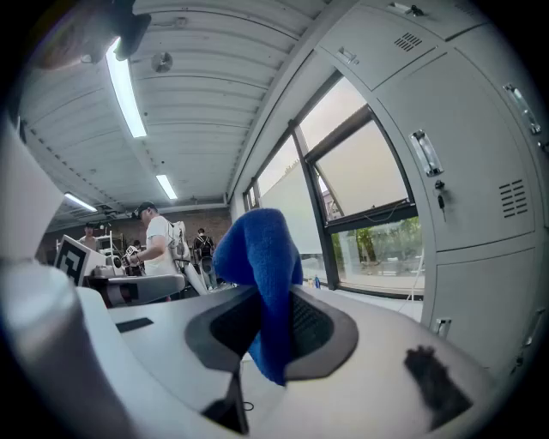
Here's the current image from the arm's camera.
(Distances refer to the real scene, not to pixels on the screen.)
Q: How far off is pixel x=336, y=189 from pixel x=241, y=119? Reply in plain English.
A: roughly 1.73m
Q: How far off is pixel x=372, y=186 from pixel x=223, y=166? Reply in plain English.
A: roughly 2.84m
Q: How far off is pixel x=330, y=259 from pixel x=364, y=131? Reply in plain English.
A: roughly 1.32m
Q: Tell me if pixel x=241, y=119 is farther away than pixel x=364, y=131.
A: Yes.
